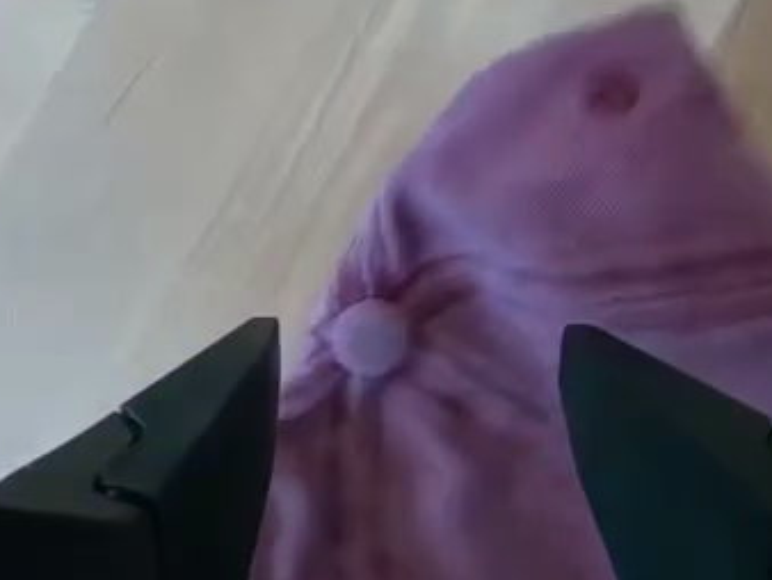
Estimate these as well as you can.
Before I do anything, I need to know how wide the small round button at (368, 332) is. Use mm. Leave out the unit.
17
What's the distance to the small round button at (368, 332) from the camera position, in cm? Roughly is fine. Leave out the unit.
16
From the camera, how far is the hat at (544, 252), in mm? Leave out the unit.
145
